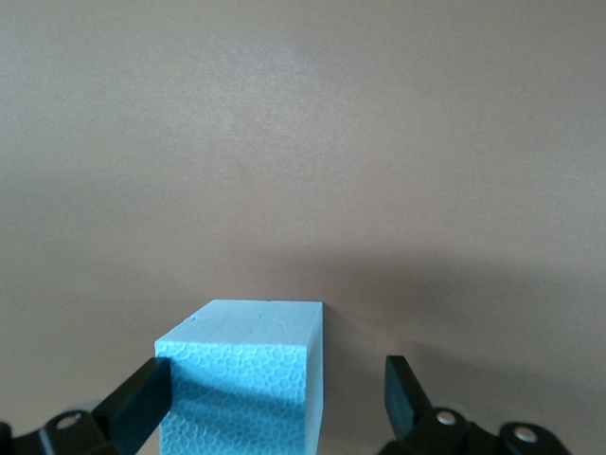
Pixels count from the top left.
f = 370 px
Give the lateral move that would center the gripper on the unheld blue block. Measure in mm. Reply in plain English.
12 mm to the left or so.
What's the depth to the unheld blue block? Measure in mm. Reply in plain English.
136 mm or so.
